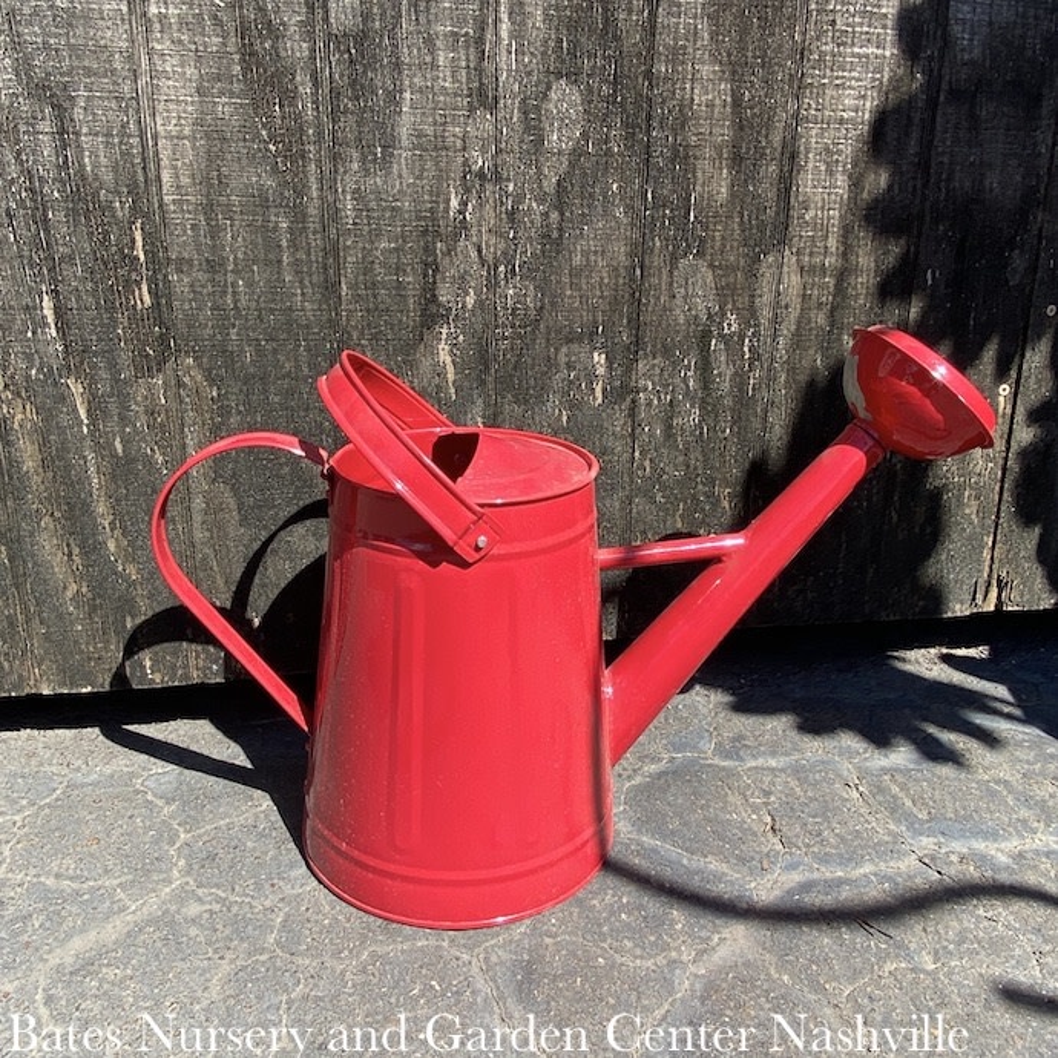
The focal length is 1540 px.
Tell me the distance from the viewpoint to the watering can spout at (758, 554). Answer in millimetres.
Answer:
906 millimetres.
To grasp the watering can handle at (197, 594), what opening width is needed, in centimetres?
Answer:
11.2 centimetres.
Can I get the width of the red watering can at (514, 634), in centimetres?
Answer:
42.0 centimetres.
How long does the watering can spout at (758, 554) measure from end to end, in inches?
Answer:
11.3 inches.
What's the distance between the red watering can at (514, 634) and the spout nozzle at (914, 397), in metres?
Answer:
0.273 metres.
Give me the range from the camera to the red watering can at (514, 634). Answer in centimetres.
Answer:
83.6 centimetres.
